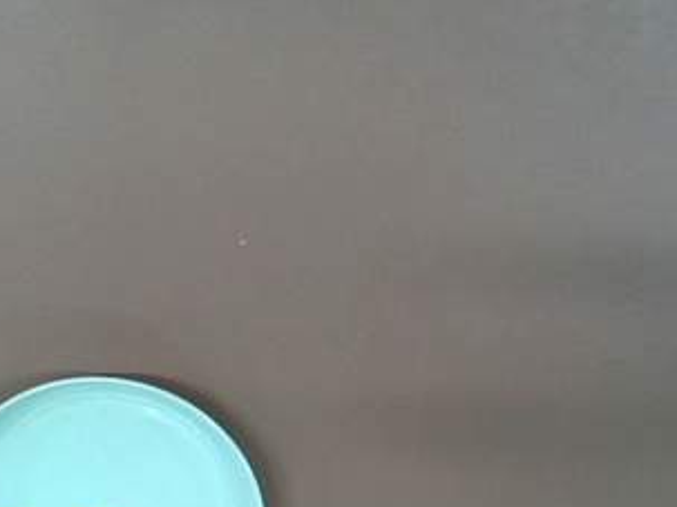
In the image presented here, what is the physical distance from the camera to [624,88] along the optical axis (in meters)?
0.50

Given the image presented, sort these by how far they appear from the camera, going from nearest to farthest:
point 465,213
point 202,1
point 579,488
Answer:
point 202,1
point 465,213
point 579,488

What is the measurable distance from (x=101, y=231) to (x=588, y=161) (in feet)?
0.91

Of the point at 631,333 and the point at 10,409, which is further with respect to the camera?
the point at 631,333

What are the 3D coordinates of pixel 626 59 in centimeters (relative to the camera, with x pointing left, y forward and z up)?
(-15.4, 49.7, 10.3)

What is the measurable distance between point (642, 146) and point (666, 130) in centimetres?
1.5

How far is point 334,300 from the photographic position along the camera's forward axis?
0.51m

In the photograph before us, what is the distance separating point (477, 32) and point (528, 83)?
0.131ft

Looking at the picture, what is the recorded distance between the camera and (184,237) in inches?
19.61

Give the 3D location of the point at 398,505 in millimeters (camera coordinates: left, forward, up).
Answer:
(-38, 540, -160)

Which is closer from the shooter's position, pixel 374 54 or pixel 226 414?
pixel 374 54

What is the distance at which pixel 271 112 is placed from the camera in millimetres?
489

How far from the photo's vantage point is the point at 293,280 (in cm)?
50.7

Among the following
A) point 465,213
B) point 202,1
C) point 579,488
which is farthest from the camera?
point 579,488

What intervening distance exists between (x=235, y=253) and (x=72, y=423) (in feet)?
0.48

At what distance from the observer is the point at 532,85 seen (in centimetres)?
49.6

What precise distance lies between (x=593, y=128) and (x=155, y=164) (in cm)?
24.4

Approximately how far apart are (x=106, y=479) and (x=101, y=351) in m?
0.08

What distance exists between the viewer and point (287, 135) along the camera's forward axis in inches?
19.34

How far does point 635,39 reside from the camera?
495 millimetres

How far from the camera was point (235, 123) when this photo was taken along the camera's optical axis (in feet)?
1.60

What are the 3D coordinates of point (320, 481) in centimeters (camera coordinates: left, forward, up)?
(1.1, 53.4, -14.4)
